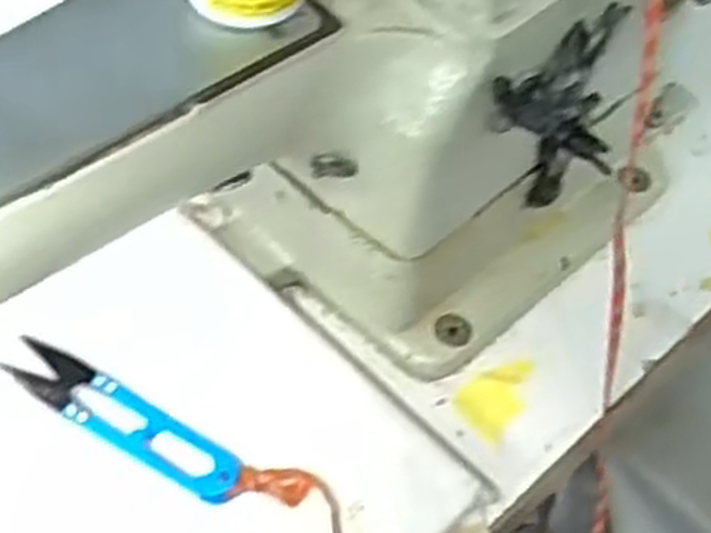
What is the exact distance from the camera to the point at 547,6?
1.136 ft

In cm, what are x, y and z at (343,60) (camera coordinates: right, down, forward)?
(-0.4, -6.4, 34.0)

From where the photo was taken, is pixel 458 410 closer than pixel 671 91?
Yes

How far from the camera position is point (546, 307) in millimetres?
465

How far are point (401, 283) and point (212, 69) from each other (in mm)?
128

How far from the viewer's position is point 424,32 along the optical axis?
1.107ft

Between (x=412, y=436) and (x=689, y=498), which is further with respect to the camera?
(x=689, y=498)

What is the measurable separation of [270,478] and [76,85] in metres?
0.153

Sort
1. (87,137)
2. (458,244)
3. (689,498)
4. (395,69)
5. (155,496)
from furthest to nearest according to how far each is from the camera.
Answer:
(689,498) → (458,244) → (155,496) → (395,69) → (87,137)

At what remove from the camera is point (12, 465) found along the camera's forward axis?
38.9 cm

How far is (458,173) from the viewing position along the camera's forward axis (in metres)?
0.382

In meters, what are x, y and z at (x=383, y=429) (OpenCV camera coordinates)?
(0.010, 0.059, 0.401)

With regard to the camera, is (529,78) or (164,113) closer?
(164,113)

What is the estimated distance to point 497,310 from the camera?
1.503 ft

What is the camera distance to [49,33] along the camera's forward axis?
32.5 cm

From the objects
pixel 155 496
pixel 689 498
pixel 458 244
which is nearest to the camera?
pixel 155 496

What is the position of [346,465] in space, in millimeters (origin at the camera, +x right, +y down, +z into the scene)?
(-3, 70, 394)

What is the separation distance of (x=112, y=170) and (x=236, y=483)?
128 mm

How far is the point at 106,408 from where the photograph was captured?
0.403 metres

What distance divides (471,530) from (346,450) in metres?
0.056

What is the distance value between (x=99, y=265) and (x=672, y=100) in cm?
28.2

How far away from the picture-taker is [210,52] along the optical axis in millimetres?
324

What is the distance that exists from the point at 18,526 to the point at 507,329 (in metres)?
0.205
